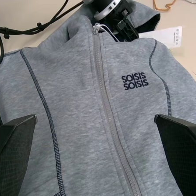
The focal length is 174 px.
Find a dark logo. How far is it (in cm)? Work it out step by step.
Location: (135, 81)
Edges: (123, 83), (145, 78)
Size in pixels = √((145 − 123)² + (83 − 78)²) = 23 px
Actual size ≈ 4.0 cm
Depth = focal length × actual size / size in pixels = 174 × 4.0 / 23 = 30.3 cm
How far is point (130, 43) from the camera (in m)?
0.33
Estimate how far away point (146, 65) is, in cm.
31.3
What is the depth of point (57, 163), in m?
0.21
